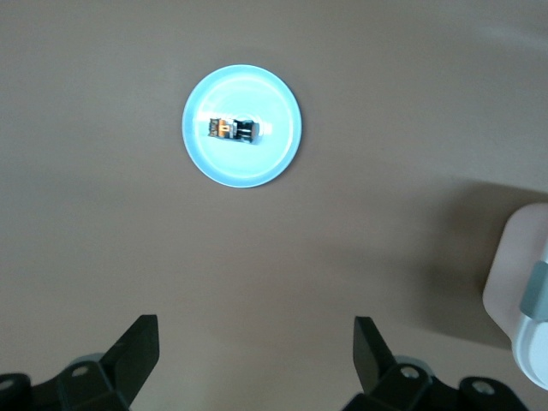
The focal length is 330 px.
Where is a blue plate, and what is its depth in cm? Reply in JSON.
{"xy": [236, 92], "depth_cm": 51.3}
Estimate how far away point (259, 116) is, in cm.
51.7
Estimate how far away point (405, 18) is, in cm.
47.7
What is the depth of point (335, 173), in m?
0.523
